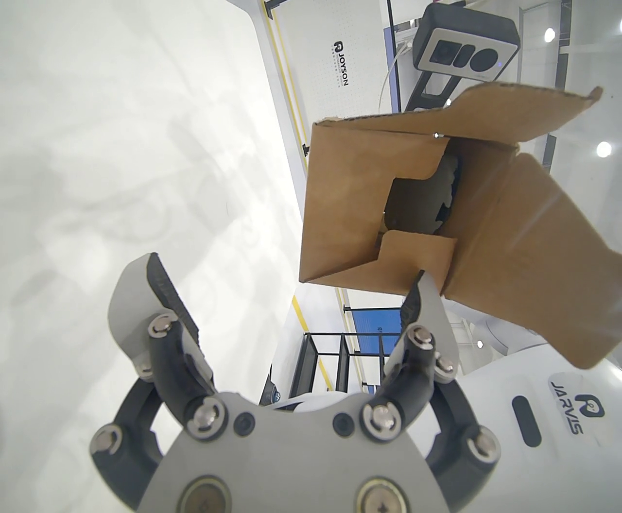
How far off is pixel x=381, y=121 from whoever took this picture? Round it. ~9 centimeters
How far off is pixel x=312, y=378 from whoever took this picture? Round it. ~225 centimeters
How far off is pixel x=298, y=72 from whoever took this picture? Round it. ~245 centimeters
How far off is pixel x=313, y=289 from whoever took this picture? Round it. ~276 centimeters
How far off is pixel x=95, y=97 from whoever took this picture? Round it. ~18 centimeters
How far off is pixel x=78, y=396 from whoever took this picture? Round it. ~15 centimeters
